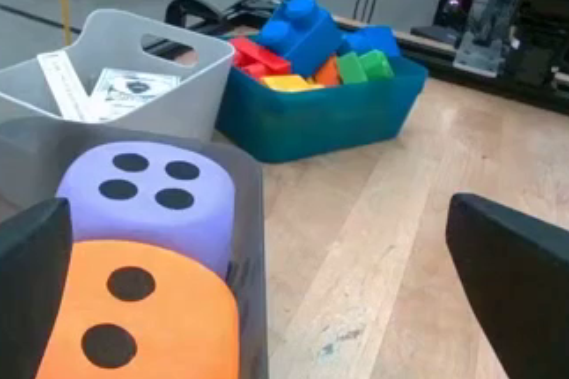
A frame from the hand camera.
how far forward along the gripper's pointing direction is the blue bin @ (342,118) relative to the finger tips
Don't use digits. Thirteen inches.
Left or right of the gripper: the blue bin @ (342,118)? Right.
